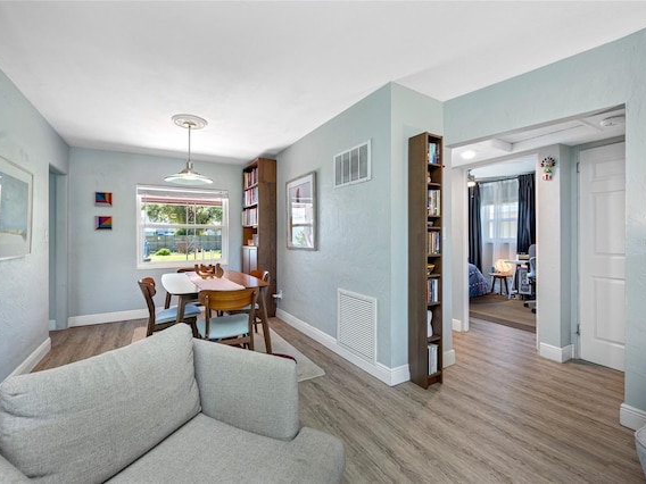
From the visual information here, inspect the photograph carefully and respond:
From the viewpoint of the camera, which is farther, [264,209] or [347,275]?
[264,209]

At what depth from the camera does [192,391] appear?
1.37 metres

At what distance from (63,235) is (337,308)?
3730 mm

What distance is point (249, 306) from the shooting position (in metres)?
2.66

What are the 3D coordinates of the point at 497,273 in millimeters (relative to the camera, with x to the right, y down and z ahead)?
(3631, 652, 6680)

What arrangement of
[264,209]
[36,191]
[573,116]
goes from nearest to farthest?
1. [573,116]
2. [36,191]
3. [264,209]

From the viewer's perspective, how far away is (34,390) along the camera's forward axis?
950mm

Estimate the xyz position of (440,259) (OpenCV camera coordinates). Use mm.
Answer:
(1006, 151, 2734)

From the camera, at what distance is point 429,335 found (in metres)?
2.73

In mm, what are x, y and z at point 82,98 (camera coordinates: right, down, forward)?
(-2197, -1312, 2785)

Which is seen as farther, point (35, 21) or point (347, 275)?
point (347, 275)

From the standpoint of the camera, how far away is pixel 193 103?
9.67 ft

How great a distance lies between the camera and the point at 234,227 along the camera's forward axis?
5.37 metres

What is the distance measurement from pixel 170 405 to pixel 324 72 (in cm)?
240

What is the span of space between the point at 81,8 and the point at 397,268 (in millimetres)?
2688

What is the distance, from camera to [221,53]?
2.18 metres

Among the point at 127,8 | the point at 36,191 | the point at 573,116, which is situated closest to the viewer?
the point at 127,8

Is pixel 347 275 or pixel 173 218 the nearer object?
pixel 347 275

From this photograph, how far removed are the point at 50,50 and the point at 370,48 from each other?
86.1 inches

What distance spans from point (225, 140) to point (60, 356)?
9.96 ft

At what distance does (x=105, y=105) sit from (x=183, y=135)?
3.18 feet

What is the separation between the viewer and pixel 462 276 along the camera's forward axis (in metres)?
4.15

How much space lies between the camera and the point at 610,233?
3074 millimetres
